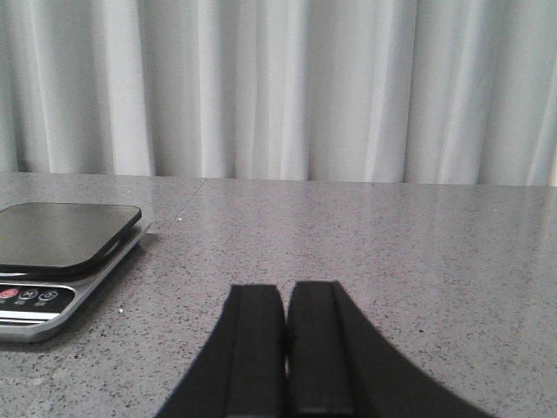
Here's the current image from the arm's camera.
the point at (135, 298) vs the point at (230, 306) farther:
The point at (135, 298)
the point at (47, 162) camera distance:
76.3 cm
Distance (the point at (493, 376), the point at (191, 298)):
22.8 cm
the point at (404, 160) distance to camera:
73.7 cm
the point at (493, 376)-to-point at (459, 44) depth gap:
38.4 cm
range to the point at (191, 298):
36.1 cm
